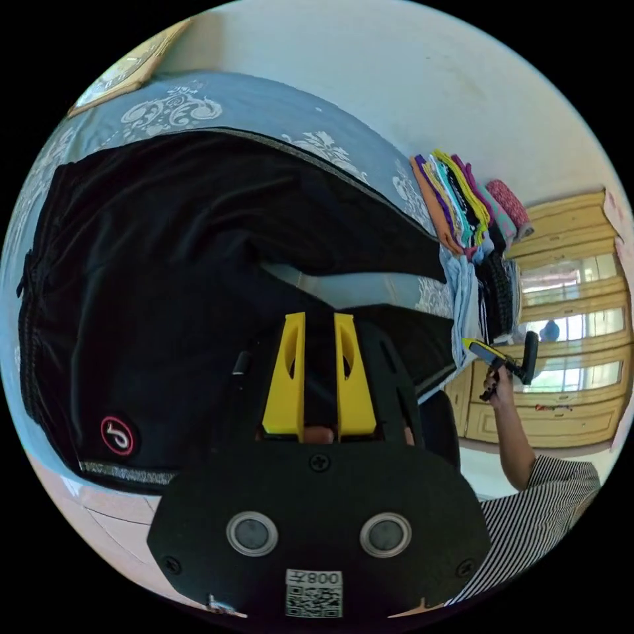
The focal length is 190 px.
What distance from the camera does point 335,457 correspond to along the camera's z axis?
48 mm

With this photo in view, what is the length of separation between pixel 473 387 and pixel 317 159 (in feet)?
5.482

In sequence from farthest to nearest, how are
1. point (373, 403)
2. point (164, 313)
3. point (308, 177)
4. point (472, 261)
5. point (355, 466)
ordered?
point (472, 261) > point (308, 177) > point (164, 313) > point (373, 403) > point (355, 466)

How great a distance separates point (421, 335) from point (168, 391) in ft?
1.483

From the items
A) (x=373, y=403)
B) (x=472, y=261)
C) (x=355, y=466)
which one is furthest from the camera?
(x=472, y=261)

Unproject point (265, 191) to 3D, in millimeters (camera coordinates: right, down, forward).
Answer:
(-74, -180, 211)

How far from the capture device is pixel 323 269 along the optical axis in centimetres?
25.2

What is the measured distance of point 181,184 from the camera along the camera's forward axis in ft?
0.494

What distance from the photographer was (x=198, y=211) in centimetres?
16.4

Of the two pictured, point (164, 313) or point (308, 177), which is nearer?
point (164, 313)

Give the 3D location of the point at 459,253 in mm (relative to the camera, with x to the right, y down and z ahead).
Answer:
(617, -307, 646)

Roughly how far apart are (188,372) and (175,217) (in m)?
0.171

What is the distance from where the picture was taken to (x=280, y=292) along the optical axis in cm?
20.4

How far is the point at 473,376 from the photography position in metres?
1.108

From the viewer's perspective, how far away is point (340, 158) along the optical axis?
0.315 m

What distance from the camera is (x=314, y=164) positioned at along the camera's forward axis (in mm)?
261

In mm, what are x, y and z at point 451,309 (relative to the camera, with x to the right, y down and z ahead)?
(443, -46, 530)

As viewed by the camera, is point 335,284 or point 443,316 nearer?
point 335,284

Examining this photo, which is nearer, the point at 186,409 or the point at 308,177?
the point at 186,409

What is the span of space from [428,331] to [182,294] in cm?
47.4

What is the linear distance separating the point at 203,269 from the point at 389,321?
30.1 cm

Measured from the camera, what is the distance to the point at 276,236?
215 millimetres

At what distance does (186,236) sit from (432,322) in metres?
0.510
